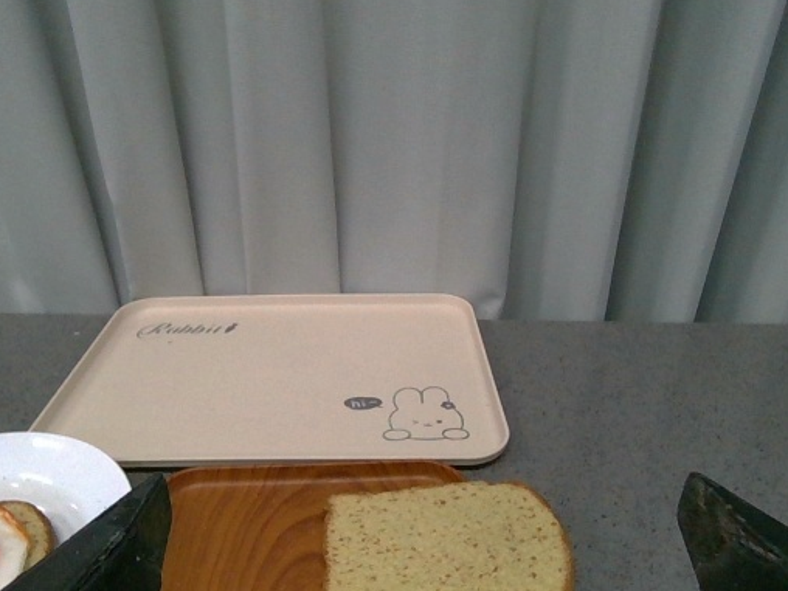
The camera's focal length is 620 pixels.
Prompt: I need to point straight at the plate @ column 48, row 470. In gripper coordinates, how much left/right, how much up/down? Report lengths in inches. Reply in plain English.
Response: The gripper should go 9.1 inches left and 8.7 inches down.

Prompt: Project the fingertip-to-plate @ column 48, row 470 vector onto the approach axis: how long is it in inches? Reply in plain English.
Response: It's 10.1 inches.

